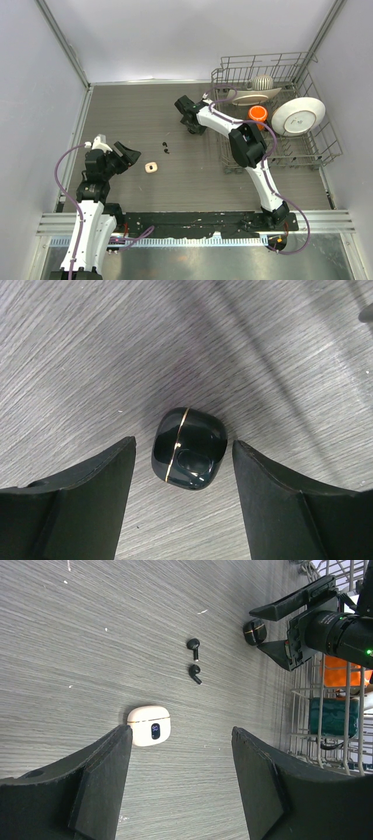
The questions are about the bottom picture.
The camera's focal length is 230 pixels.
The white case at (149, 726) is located 11.1 centimetres from the end effector's fingertips.
